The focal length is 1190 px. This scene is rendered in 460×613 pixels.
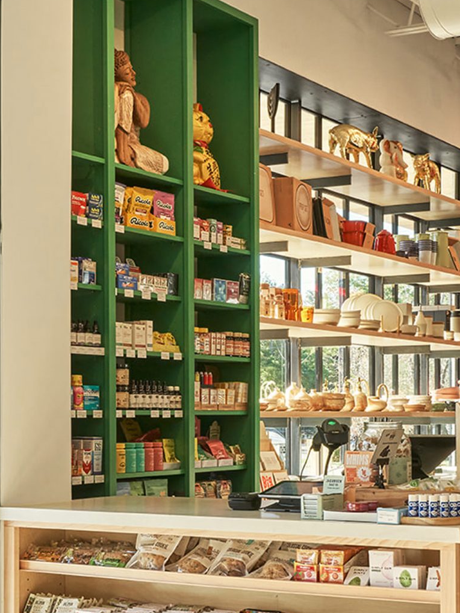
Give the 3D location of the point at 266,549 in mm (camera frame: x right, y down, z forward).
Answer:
(136, 910, 4415)

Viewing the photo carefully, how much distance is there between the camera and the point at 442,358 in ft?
38.0

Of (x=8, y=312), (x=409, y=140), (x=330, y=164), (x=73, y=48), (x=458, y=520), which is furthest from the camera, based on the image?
(x=409, y=140)

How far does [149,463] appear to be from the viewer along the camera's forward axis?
6.19 meters

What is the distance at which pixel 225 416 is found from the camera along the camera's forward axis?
700 cm

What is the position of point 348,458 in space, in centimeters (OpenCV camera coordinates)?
(44, 56, 438)

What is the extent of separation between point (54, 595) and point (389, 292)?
6043 millimetres

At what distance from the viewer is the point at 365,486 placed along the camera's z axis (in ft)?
13.9

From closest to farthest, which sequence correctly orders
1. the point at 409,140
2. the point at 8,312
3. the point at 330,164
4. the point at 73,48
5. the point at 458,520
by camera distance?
the point at 458,520, the point at 8,312, the point at 73,48, the point at 330,164, the point at 409,140

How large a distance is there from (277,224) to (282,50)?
150cm

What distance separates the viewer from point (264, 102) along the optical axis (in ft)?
29.2

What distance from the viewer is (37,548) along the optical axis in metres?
4.82

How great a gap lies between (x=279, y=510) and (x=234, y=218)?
3022 millimetres

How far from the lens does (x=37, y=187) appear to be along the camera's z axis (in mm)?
5036

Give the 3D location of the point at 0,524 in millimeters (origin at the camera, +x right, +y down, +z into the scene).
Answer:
(-907, 867, 4738)

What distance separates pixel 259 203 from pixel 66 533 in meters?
2.81

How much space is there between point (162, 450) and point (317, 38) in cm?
372

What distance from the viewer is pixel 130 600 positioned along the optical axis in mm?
4833

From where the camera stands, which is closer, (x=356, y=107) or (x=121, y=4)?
(x=121, y=4)

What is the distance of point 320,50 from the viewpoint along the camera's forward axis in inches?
342

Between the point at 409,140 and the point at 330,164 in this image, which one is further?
the point at 409,140

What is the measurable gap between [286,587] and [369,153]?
520 centimetres

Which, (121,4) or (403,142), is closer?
(121,4)
